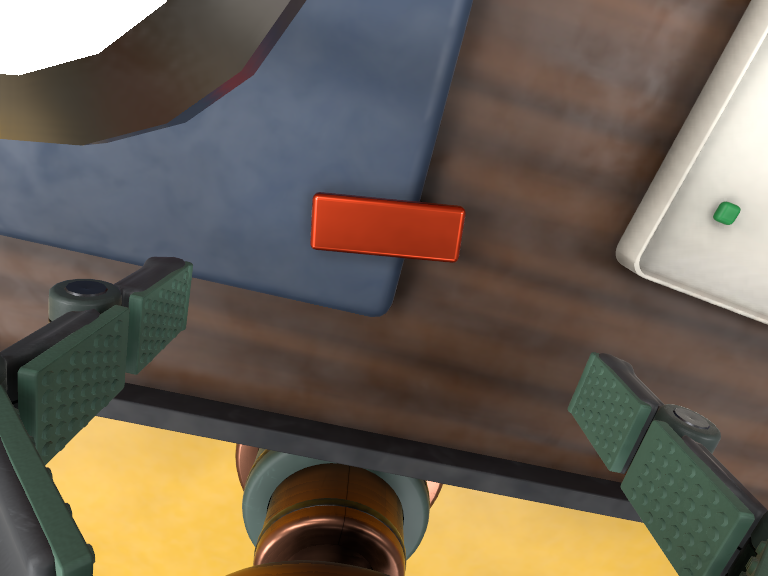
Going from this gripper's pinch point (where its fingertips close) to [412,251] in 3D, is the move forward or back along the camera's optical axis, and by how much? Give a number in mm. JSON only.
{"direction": "forward", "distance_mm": 153}

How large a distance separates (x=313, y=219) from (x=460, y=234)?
0.316ft

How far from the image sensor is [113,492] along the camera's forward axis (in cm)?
146.0

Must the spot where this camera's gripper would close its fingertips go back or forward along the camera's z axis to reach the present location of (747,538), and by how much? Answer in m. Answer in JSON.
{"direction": "back", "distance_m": 0.061}

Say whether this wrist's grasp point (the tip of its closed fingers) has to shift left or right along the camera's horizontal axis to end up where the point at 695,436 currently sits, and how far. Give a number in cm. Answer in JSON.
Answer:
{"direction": "right", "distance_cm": 8.0}

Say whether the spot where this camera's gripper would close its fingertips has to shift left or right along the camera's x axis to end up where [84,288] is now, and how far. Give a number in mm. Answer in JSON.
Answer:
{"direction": "left", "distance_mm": 78}

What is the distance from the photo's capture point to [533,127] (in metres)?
0.34

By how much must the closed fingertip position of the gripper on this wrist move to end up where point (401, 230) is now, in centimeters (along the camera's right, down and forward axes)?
(0.9, -5.5, 14.8)

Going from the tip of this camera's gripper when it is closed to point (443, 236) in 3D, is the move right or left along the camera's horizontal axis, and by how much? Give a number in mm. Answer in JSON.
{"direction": "right", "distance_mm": 37}

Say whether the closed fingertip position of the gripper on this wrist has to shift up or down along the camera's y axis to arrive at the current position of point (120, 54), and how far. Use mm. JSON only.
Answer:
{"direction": "up", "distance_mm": 50}

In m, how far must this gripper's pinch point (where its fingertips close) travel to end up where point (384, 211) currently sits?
0.16

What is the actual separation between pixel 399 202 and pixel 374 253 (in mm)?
37

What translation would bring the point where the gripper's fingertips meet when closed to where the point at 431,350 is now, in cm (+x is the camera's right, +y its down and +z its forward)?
(3.6, 3.2, 22.2)

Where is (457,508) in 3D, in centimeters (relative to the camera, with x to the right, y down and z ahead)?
(22.4, 67.2, 148.5)

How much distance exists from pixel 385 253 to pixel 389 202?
3.4cm

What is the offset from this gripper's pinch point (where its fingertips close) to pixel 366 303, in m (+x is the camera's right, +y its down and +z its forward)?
(-0.015, -0.007, 0.178)

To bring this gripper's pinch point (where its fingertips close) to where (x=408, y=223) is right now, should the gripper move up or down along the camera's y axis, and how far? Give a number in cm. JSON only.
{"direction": "up", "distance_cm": 6.0}

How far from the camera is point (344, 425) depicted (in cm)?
41.5

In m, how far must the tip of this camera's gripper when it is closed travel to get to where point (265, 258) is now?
0.19

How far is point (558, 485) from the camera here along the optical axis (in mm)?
409
